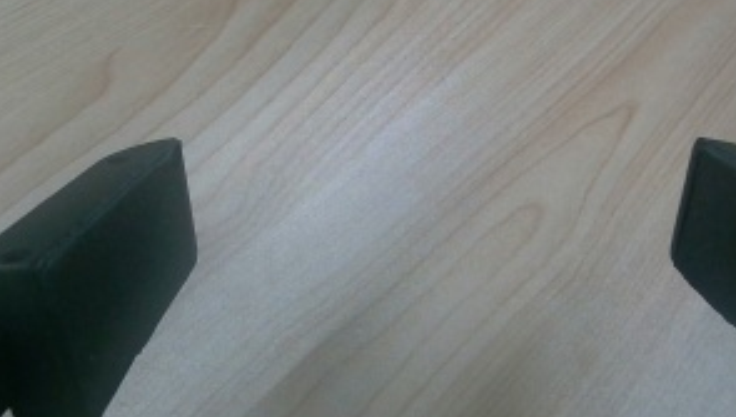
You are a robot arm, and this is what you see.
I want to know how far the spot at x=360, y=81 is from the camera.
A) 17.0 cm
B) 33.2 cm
A)
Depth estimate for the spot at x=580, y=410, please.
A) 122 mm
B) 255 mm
A)
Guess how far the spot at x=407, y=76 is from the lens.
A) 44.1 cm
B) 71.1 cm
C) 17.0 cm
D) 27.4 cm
C)
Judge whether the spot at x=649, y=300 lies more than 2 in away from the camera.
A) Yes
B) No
A)
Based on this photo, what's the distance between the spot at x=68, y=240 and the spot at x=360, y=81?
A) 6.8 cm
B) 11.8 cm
B)
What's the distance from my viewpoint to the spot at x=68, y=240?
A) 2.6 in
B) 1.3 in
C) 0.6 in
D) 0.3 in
A)
